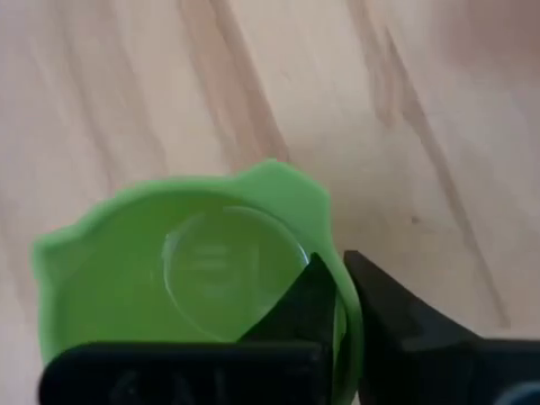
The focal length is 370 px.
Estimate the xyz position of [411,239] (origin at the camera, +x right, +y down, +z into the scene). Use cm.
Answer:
(4.7, 1.2, 11.8)

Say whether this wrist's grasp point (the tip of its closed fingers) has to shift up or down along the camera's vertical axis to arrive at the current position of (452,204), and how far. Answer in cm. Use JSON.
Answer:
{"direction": "up", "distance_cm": 1.9}

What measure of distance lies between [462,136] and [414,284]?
1.99 inches

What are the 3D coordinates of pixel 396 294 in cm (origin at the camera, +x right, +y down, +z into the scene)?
(2.7, 1.9, 7.5)

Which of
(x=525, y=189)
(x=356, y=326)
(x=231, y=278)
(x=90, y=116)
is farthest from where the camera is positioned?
(x=90, y=116)

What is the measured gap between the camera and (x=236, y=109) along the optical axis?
0.139 metres

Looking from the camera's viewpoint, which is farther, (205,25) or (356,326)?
(205,25)

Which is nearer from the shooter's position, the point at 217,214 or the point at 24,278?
the point at 217,214

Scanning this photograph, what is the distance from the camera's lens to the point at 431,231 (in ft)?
0.381

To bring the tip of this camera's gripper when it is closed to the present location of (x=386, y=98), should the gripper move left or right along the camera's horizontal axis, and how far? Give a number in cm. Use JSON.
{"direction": "right", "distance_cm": 2.1}

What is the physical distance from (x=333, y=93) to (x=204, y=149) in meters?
0.053

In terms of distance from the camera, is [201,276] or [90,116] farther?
[90,116]

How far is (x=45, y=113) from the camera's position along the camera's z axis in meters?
0.169

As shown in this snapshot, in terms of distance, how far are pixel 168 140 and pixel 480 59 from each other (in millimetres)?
115

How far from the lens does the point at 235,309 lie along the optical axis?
130 mm

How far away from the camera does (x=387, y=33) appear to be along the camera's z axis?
0.121 m

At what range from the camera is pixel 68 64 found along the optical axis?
0.165 m

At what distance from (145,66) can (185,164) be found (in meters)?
0.044

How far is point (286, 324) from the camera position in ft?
0.208

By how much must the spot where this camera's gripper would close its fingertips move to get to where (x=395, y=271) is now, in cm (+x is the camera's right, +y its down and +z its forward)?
(2.4, 0.4, 1.2)

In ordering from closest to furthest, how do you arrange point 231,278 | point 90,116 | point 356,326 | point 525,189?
1. point 356,326
2. point 525,189
3. point 231,278
4. point 90,116

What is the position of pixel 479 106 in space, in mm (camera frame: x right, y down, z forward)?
(67, -31, 111)

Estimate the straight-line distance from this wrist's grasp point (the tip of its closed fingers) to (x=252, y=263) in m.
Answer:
0.032

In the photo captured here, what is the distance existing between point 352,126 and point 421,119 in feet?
0.074

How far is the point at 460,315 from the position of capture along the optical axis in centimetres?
11.3

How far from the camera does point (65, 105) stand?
6.50 inches

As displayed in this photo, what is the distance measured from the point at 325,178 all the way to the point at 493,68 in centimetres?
6.3
